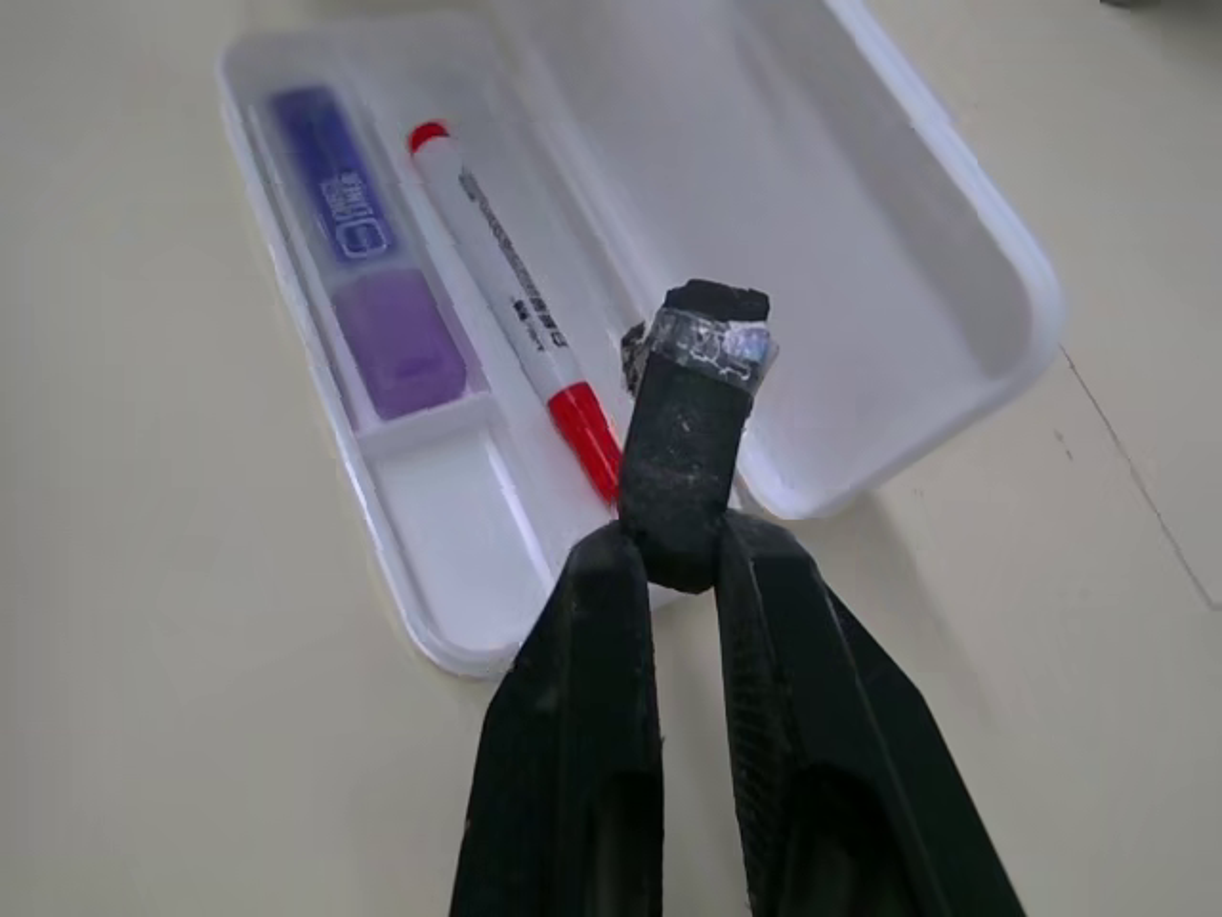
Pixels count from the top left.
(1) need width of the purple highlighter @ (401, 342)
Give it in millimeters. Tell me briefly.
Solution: The estimated width of the purple highlighter @ (401, 342) is 25 millimeters.
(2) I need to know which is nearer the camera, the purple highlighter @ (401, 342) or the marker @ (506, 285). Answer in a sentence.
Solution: Weighing the purple highlighter @ (401, 342) against the marker @ (506, 285) for camera distance, the nearer is the purple highlighter.
